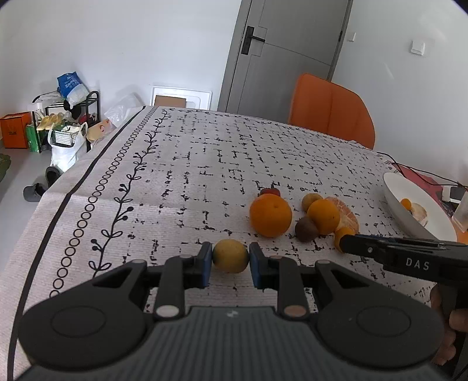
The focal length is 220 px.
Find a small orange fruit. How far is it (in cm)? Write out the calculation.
Location: (270, 212)
Edge pixels: (250, 205), (289, 225)
Apparent size = sqrt((289 - 250)^2 + (225 - 205)^2) = 44 px
Physical size ≈ 4.2 cm
Depth = focal length * physical size / apparent size = 220 * 4.2 / 44 = 21.0 cm
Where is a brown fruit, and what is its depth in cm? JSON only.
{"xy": [306, 230], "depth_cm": 20.8}
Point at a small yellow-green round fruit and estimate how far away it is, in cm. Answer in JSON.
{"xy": [230, 253], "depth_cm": 13.7}
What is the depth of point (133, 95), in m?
1.39
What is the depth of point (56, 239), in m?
0.14
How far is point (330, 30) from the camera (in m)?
1.26
